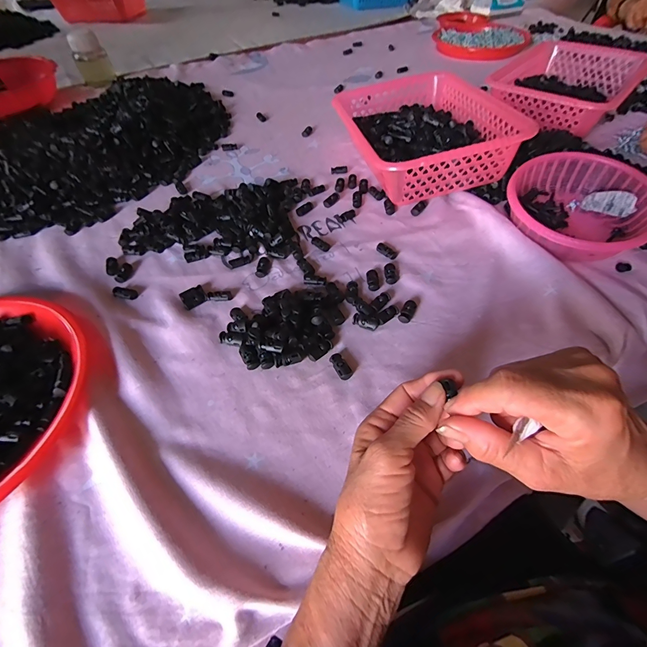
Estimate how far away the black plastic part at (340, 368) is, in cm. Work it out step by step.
Endpoints: (333, 354), (349, 378)
True size ≈ 2.9 cm
Size in the image = sqrt((349 - 333)^2 + (378 - 354)^2) = 29 px
Focal length ≈ 350 px
Depth = focal length * true size / size in the image = 350 * 2.9 / 29 = 35.0 cm
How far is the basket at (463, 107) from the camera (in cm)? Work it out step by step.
Endpoints: (364, 161), (532, 119)
True size ≈ 27.2 cm
Size in the image = sqrt((532 - 364)^2 + (161 - 119)^2) = 173 px
Depth = focal length * true size / size in the image = 350 * 27.2 / 173 = 55.0 cm
